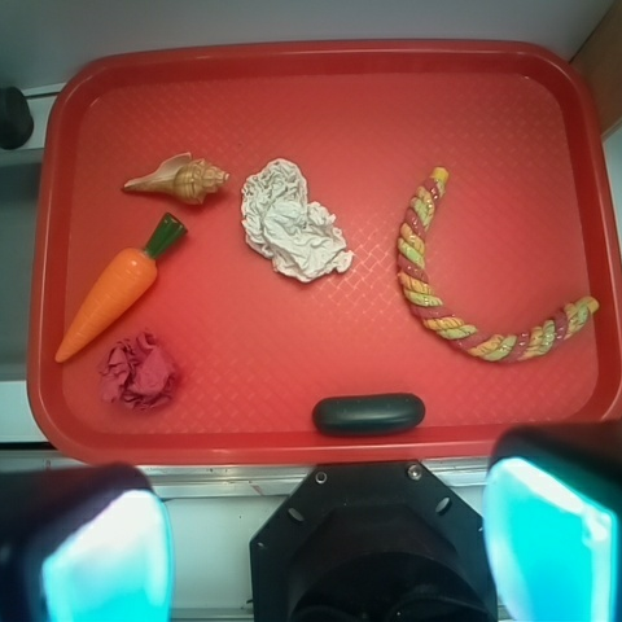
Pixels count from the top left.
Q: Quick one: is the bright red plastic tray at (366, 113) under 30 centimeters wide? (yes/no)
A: No.
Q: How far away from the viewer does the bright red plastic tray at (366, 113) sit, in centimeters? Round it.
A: 31
